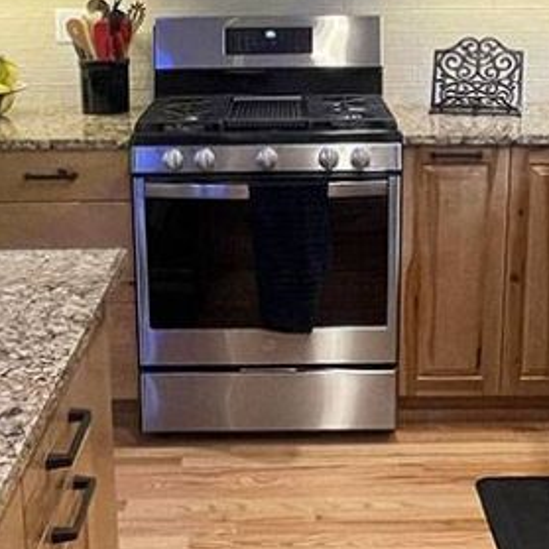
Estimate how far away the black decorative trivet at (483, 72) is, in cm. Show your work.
Edge pixels: (431, 76), (524, 76)
Actual size ~ 30.2 cm
Size in pixels = 524 - 431 = 93 px
Focal length ~ 920 px
Depth = focal length * actual size / size in pixels = 920 * 30.2 / 93 = 298.8 cm
